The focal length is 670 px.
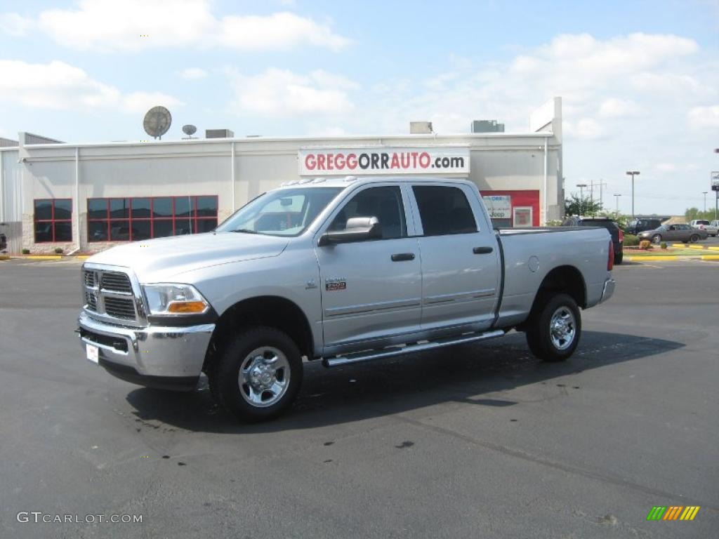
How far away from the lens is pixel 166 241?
5996 millimetres

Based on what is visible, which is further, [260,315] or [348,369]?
[348,369]

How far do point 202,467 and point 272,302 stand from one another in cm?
151

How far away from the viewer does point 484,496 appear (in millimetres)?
4051

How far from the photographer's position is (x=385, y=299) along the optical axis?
20.2 ft

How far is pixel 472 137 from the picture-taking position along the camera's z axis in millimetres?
30109

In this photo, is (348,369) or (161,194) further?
(161,194)

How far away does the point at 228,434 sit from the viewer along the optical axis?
5285 millimetres

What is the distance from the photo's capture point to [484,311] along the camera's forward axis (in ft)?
23.2

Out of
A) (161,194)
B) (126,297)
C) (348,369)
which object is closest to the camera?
(126,297)

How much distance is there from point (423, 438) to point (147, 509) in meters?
2.12

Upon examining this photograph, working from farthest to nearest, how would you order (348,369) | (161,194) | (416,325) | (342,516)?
(161,194) > (348,369) > (416,325) > (342,516)

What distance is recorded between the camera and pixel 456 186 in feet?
23.4

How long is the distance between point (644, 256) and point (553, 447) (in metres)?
25.7

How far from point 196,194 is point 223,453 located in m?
27.8

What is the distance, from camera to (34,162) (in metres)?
32.7

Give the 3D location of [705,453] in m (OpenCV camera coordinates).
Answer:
(2.47, 1.31, 4.79)

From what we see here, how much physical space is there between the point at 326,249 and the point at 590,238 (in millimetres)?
3915

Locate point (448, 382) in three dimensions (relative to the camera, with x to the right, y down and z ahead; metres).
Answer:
(0.92, 1.16, 6.95)

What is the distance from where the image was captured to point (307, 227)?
5969 mm

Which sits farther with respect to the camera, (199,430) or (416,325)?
(416,325)

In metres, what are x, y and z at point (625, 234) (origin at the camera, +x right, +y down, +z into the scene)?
(14.66, -1.91, 37.00)

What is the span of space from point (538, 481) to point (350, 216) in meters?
2.95
